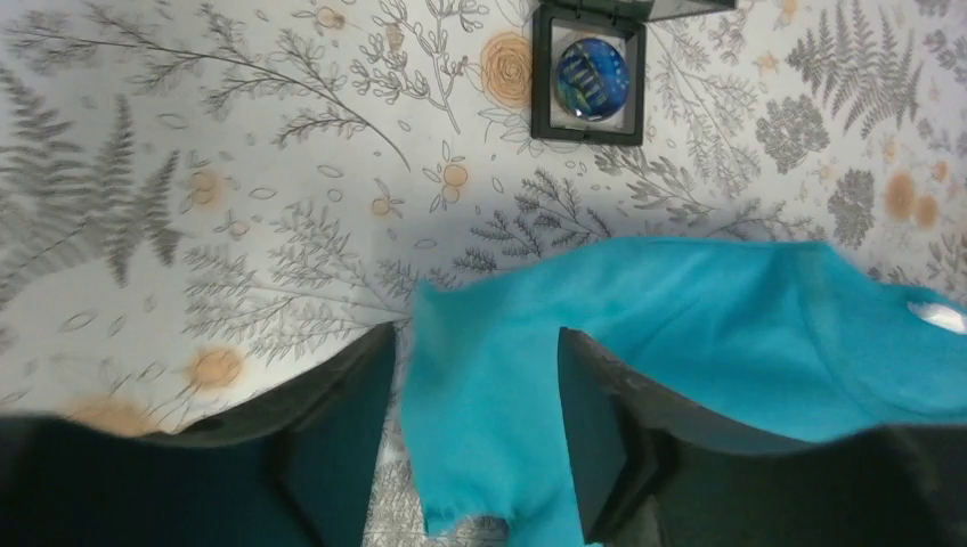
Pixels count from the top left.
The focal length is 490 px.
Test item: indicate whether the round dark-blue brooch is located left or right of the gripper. right
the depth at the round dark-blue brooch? 26.1 centimetres
